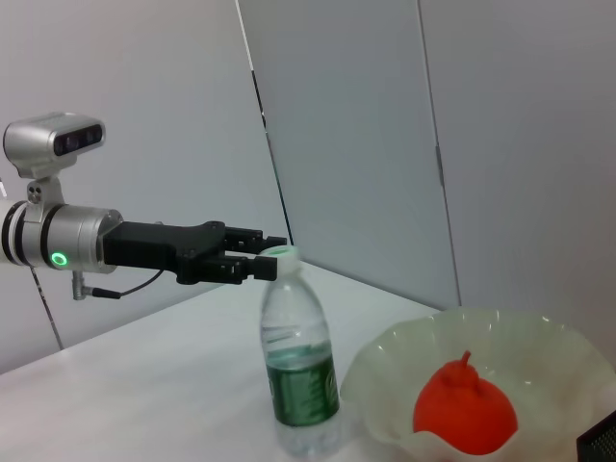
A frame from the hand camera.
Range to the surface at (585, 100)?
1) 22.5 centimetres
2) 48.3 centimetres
2)
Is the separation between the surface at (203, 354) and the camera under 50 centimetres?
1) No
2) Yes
1)
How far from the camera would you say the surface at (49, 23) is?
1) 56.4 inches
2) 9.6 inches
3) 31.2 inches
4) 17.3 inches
3)
